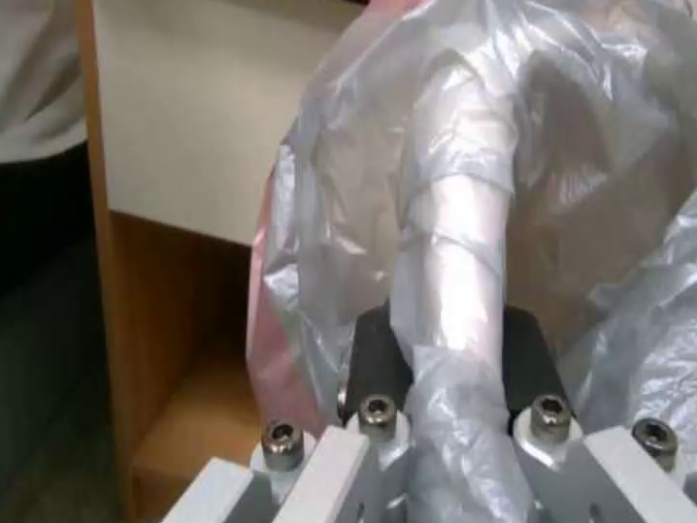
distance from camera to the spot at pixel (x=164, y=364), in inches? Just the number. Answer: 21.3
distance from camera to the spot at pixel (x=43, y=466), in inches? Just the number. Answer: 21.8
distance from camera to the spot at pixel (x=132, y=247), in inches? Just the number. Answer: 17.2
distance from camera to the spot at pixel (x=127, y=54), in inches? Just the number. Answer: 13.6
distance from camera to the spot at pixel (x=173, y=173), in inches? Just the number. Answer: 14.5
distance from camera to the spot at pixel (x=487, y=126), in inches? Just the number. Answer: 4.3
